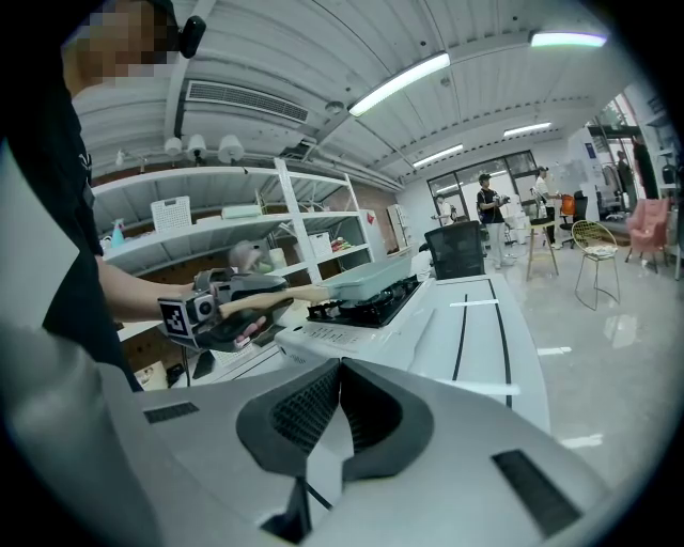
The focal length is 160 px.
For this image, is the point at (452, 315) less than 0.5 metres away from the camera? Reply YES or NO.
YES
Need to know the nearer one: the point at (358, 152) or the point at (414, 207).
point at (358, 152)
Pick the farther one: the point at (269, 217) or the point at (405, 250).
point at (405, 250)
For this image, determine the depth of the point at (459, 169). I need it in meters. Roughly is fine. Digits only.
3.8
Could you tell me how far apart the point at (269, 217) and the point at (405, 250) really are in meters? Roughly is fine. Digits only.
2.9
Checking: how far is the point at (417, 220) from my camera right now in meters? Roughly is fine. Digits only.
4.8
